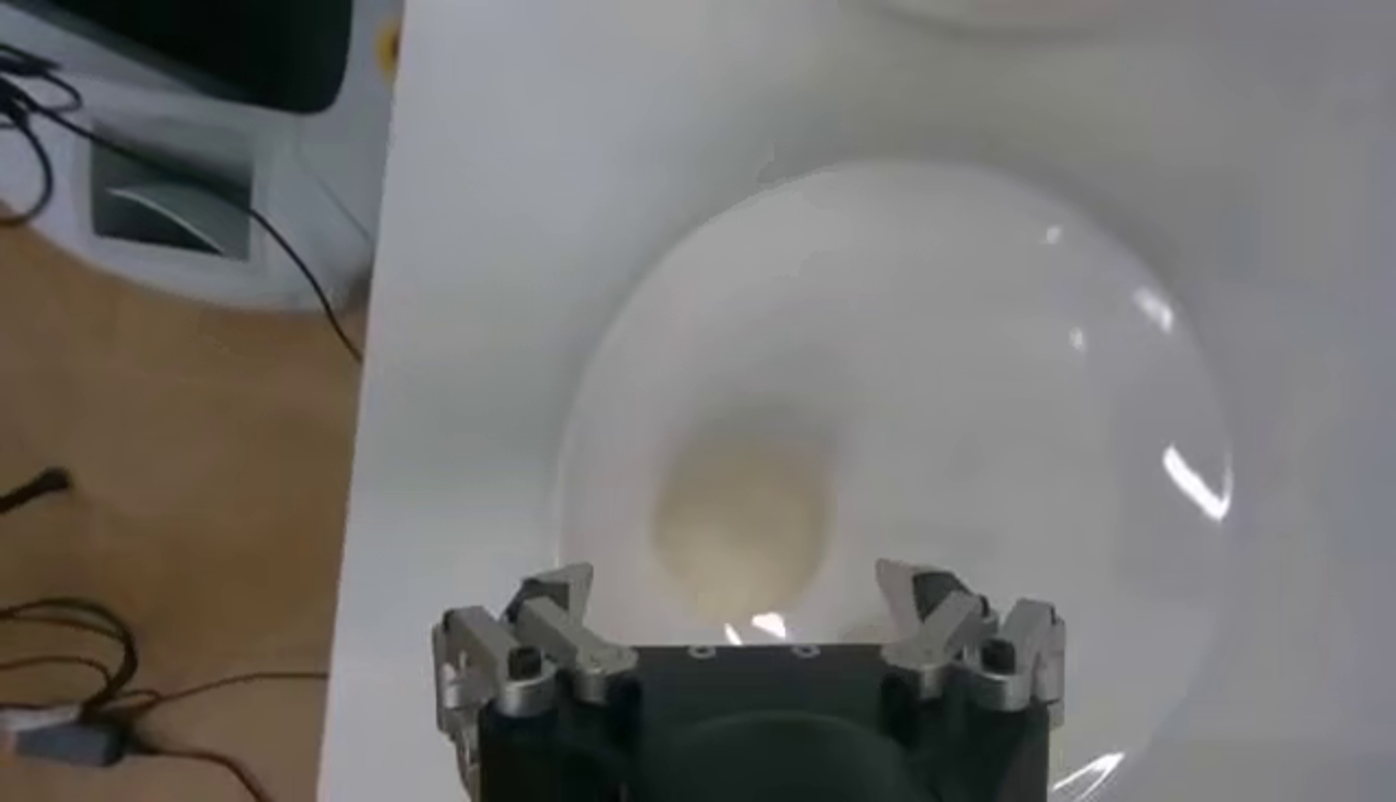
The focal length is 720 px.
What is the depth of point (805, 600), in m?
0.332
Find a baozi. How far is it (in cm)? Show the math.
Pixel: (742, 521)
Endpoints: (710, 618), (770, 440)
Apparent size = sqrt((770 - 710)^2 + (618 - 440)^2) = 188 px
Physical size: about 8.5 cm
Depth = focal length * physical size / apparent size = 720 * 8.5 / 188 = 32.6 cm
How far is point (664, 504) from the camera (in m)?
0.324
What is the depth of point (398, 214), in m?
0.318
